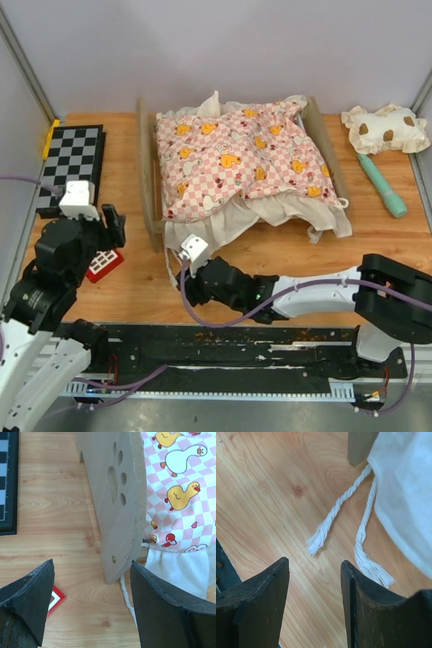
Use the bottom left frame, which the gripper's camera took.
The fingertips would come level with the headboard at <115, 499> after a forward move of 0.12m.
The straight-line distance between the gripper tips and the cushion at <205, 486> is 0.21m.
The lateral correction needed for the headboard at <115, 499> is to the right.
